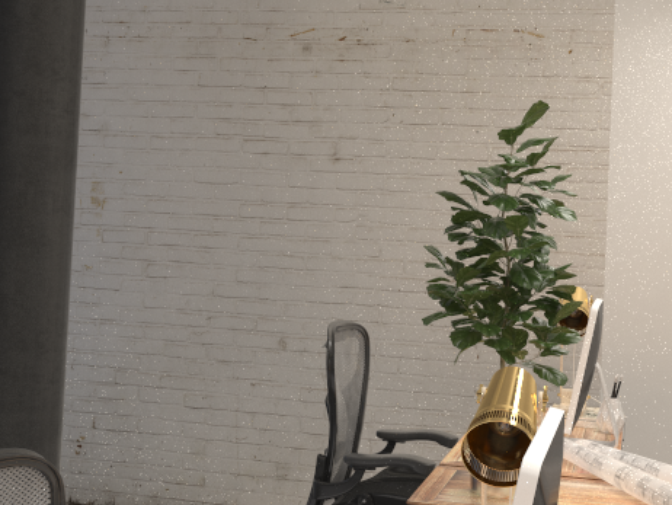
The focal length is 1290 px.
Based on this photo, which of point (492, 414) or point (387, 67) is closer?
point (492, 414)

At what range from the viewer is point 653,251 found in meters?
5.65

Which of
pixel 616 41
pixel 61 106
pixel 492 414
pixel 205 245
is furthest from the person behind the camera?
pixel 205 245

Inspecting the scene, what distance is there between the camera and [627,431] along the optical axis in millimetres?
5694

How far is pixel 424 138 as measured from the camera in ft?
19.3

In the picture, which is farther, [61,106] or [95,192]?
[95,192]

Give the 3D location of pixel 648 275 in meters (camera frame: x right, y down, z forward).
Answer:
(1.36, 0.10, 5.66)

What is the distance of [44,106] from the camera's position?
488 cm

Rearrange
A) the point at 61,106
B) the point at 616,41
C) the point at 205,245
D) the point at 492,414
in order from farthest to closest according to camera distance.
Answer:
the point at 205,245 > the point at 616,41 > the point at 61,106 > the point at 492,414

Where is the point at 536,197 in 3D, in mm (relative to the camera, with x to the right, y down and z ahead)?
(545, -152, 3527)

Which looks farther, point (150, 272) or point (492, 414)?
point (150, 272)

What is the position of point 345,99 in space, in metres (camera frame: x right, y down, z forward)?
(0.04, -0.71, 5.95)

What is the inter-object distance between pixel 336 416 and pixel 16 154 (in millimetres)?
1587

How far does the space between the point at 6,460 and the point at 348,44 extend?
408 cm

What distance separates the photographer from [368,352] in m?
4.86

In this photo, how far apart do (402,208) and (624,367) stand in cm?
120

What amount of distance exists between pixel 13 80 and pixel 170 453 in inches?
84.4

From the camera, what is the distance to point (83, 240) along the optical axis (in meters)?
6.27

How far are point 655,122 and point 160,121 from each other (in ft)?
7.55

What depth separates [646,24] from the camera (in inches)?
222

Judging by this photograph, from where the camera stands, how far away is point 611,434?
468 cm

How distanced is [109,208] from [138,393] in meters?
0.90

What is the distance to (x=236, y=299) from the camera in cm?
610
